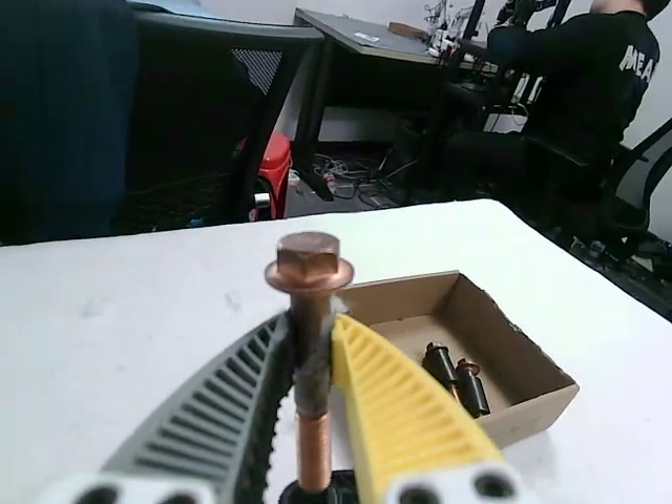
Q1. Find the depth of the point at (138, 256).
A1. 0.44 meters

Q2. Could you estimate how far the point at (607, 61) is from the camera?
A2. 1.53 meters

Q3. Could you figure out which of the point at (331, 64) and the point at (251, 298) is farther away?
A3. the point at (331, 64)

Q4. Can you tell me which is farther away, the point at (302, 109) or the point at (139, 171)?
A4. the point at (302, 109)

Q5. I'd like to know the distance between the point at (251, 298) and the point at (302, 109).
A5. 1.86 meters

Q6. How far is the point at (138, 256) away from the point at (335, 125)?
A6. 2.10 meters

